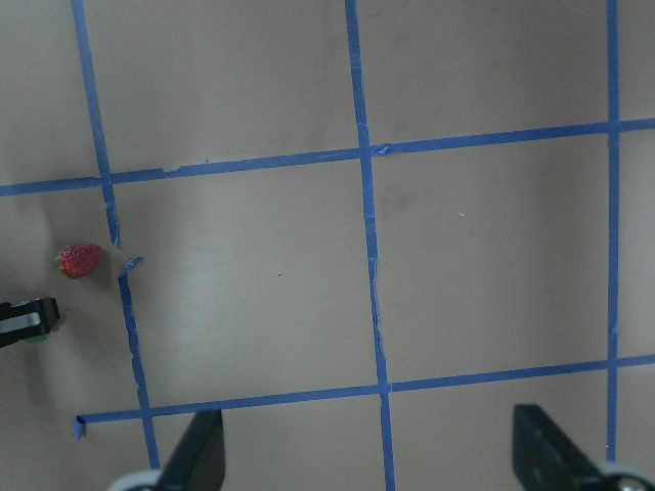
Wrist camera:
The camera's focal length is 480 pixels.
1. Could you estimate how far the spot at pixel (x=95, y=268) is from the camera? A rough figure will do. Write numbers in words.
four hundred fifty-eight millimetres
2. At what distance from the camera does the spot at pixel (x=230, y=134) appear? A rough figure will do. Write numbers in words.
four hundred forty millimetres
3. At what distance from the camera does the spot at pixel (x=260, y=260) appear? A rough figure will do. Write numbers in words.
four hundred sixty-one millimetres
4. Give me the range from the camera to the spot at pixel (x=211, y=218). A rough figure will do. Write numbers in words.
four hundred fifty-three millimetres
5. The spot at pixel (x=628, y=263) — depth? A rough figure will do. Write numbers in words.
four hundred sixty-nine millimetres
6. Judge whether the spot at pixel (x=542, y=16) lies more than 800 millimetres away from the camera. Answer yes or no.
no
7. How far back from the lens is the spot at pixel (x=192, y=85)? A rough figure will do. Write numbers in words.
four hundred thirty-two millimetres
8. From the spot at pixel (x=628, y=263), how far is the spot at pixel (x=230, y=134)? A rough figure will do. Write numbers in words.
four hundred six millimetres
